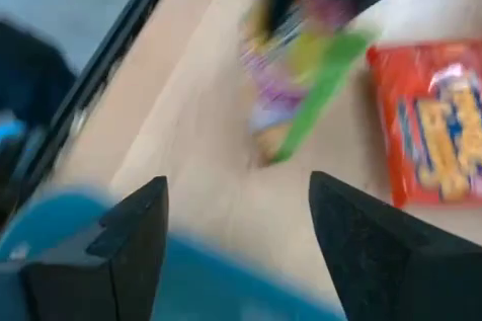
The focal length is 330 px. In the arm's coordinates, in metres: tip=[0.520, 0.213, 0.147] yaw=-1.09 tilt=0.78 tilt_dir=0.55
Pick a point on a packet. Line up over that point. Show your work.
Packet: pixel (450, 83)
Spot straight below the gripper: (230, 244)
Offset right in the picture ≈ 0.169 m
Offset up in the picture ≈ 0.110 m
Picture right, in the arm's axes = (cos(yaw), sin(yaw)) = (cos(-1.09), sin(-1.09)) = (0.462, -0.887)
Picture up, in the arm's axes = (-sin(yaw), cos(yaw)) = (0.887, 0.462)
Move = offset right * picture right + offset up * picture up = 0.169 * (0.462, -0.887) + 0.110 * (0.887, 0.462) = (0.176, -0.099) m
Goal = tip + move = (0.520, 0.213) + (0.176, -0.099) = (0.696, 0.114) m
Distance to move = sqrt(0.176^2 + (-0.099)^2) = 0.202 m
Lined up before the move (within 0.02 m)? 0.202 >= 0.02, so no
